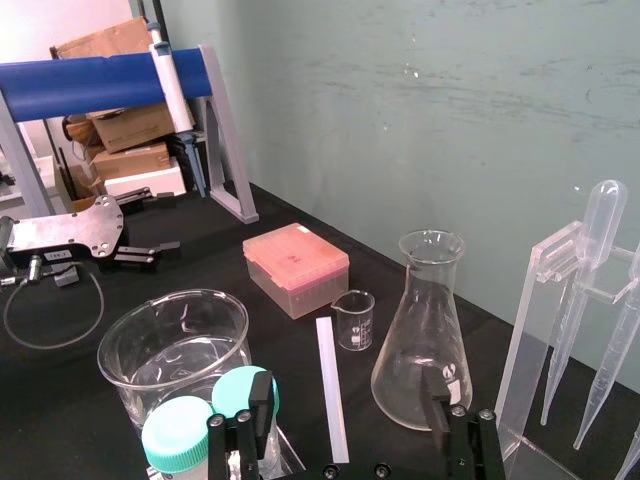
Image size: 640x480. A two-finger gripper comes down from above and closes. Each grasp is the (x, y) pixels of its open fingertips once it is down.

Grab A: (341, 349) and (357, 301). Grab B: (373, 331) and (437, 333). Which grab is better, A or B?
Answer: A

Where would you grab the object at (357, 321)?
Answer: [[323, 324], [384, 323]]

